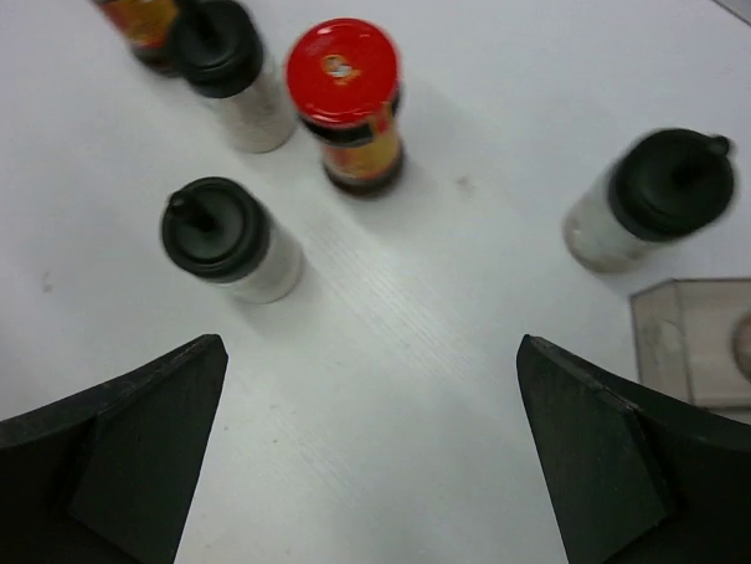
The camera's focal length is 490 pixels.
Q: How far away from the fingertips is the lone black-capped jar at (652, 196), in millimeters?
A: 205 millimeters
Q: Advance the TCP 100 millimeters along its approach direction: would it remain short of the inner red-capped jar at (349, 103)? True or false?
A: true
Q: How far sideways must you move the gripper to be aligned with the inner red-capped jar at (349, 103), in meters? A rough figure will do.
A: left by 0.01 meters
